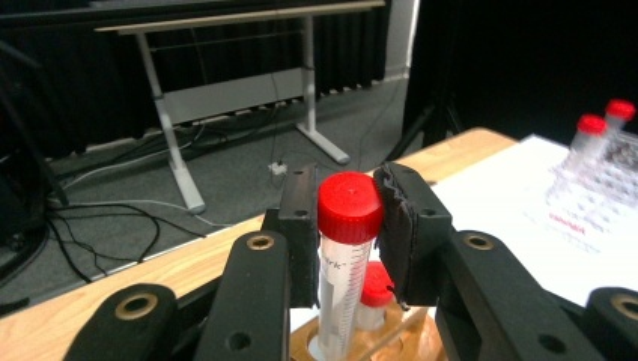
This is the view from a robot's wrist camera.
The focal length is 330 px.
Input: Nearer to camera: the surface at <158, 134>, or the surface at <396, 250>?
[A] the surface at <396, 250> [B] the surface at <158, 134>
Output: [A]
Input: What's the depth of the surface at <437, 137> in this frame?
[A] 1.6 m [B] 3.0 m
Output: [A]
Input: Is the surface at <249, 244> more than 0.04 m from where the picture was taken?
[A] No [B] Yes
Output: [B]
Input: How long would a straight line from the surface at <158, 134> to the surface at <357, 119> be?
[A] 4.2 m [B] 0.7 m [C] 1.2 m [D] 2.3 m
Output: [C]
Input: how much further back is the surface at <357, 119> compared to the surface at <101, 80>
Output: 0.4 m
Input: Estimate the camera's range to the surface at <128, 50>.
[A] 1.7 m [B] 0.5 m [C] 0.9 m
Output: [A]
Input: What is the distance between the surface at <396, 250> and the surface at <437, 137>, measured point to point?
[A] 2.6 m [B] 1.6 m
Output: [B]
